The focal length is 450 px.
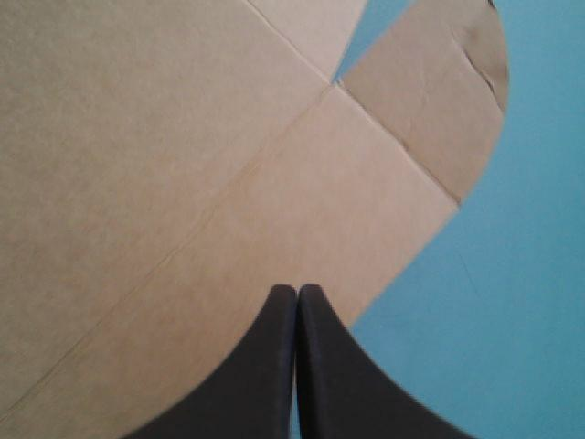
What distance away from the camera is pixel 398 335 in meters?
0.32

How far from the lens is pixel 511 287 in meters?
0.35

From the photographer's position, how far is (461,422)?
0.31 meters

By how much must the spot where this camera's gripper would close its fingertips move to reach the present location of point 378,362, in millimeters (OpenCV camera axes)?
(59, 81, 190)

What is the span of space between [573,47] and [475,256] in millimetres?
261

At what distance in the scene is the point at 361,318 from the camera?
0.32 meters

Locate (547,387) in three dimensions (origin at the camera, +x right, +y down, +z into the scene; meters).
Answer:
(0.187, 0.138, 0.332)

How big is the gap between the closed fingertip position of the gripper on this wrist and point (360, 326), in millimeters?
209

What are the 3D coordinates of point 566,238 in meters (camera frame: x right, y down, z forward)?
(0.228, 0.033, 0.378)

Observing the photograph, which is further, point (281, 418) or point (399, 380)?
point (399, 380)

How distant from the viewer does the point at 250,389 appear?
0.07m

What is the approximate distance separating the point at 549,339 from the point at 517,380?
0.04 m

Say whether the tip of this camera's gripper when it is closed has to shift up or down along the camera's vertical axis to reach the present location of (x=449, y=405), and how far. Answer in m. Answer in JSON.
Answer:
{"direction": "down", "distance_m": 0.110}

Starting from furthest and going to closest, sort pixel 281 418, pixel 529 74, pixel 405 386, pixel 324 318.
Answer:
pixel 529 74, pixel 405 386, pixel 324 318, pixel 281 418

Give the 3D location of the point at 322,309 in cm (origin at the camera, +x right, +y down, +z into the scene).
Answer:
(0.7, 2.5, 10.3)

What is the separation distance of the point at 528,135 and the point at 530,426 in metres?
0.24

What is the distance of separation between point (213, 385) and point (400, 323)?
0.897 ft

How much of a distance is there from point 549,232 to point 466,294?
0.10 meters

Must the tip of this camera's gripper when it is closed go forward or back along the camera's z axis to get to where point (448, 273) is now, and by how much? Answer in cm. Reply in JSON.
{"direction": "forward", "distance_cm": 22.3}

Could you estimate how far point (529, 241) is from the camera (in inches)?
14.57

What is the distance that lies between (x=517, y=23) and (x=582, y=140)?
13.2cm

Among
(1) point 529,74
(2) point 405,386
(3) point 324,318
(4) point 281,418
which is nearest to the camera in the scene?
(4) point 281,418

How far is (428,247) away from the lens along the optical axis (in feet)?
1.15

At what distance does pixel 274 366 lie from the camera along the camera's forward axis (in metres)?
0.08

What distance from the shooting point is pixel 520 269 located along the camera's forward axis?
36.0 cm

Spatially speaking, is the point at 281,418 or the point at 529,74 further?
the point at 529,74
